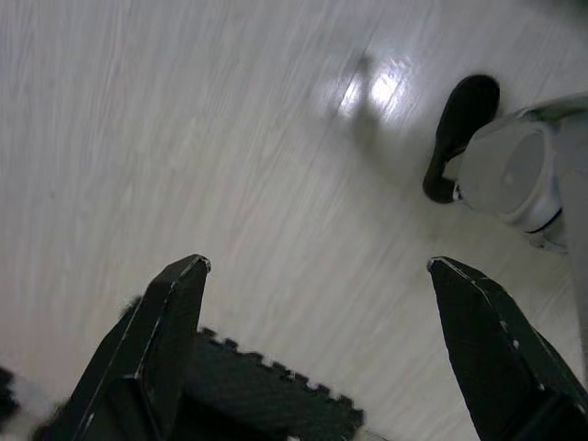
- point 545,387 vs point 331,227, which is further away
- I'd go with point 331,227.
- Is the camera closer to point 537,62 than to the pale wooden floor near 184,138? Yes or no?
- Yes.
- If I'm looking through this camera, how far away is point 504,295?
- 83mm from the camera.
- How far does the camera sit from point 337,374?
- That's 713mm.
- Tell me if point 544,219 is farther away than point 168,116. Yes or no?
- No.
